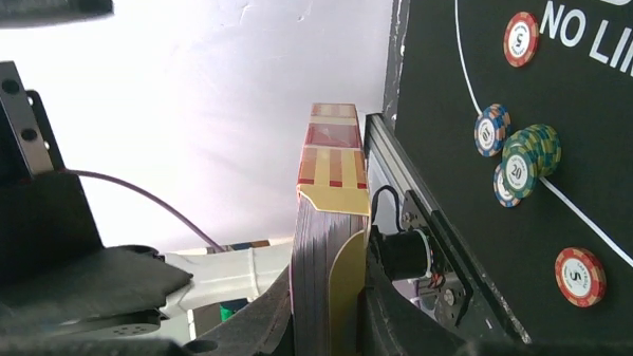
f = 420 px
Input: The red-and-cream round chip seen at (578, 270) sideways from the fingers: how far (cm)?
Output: Maybe 16.5 cm right.
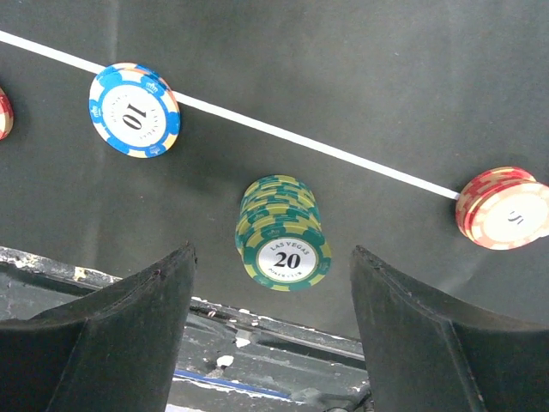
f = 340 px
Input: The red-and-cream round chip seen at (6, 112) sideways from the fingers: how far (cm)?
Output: Maybe 12.2 cm left.
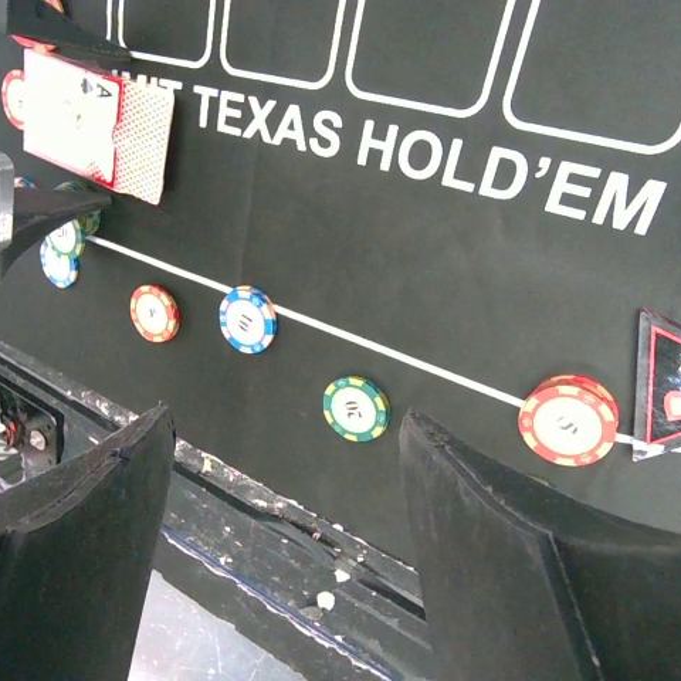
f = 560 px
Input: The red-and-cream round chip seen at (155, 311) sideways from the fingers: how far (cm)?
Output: Maybe 9.1 cm left.
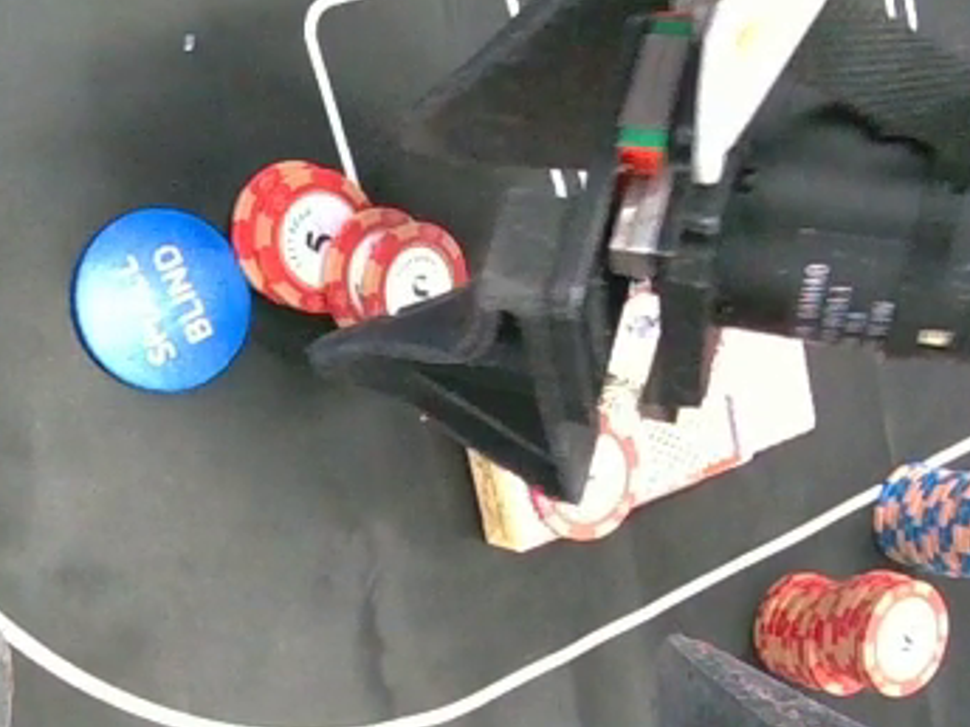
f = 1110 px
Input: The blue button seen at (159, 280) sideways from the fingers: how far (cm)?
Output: Maybe 4.8 cm left.
